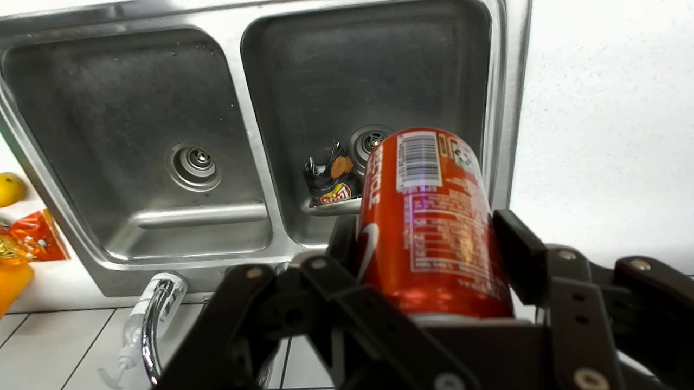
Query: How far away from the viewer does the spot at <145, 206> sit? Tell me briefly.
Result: Estimated at 86.4 cm.
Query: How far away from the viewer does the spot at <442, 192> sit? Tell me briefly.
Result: Estimated at 14.4 cm.
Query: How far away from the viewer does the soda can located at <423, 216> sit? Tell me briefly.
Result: Estimated at 13.6 cm.
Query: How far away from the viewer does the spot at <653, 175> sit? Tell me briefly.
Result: Estimated at 65.7 cm.
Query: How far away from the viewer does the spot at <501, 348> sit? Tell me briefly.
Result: Estimated at 8.6 cm.
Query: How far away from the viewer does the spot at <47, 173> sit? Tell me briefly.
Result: Estimated at 68.8 cm.
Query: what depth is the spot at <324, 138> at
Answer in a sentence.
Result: The camera is 78.1 cm from the spot at <324, 138>.
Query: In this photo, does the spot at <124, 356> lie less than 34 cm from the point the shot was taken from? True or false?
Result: false
